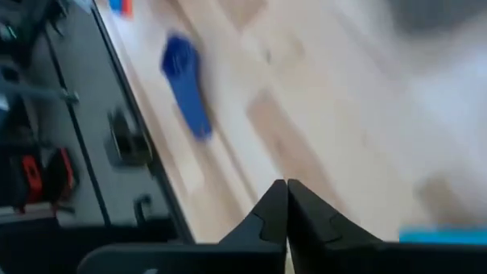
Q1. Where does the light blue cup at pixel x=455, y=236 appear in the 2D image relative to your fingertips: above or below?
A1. below

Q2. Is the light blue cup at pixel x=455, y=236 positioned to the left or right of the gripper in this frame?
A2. right

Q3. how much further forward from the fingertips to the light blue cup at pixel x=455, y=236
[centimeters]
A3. about 5.3 cm

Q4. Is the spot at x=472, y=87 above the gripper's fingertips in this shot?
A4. yes

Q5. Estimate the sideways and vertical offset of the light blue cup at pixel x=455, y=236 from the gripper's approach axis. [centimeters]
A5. 12.5 cm to the right, then 6.7 cm down

